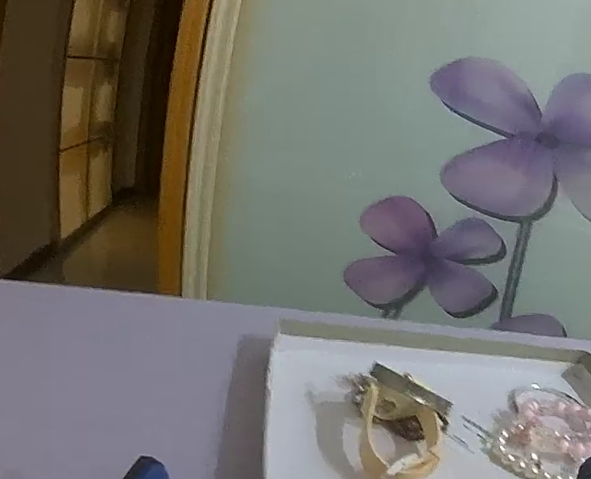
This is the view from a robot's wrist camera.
- Which is nearer in depth, the point at column 113, row 395 or the point at column 81, row 141?
- The point at column 113, row 395.
- please estimate depth for the point at column 135, row 370
A rough figure will do. Spell it out.
- Thirty-five centimetres.
- depth from camera for the point at column 524, row 18
A rough figure will do. Spell it out.
- Sixty-eight centimetres.
- distance camera the point at column 316, row 22
A rough figure will do. Spell it out.
- Seventy centimetres.
- Which object, the point at column 408, row 115 or the point at column 14, row 462, has more distance to the camera?
- The point at column 408, row 115.
- If I drew a straight line from the point at column 524, row 18 to the point at column 316, row 22, how long would it be? A rough figure will do. Spell it out.
- Thirty-three centimetres.
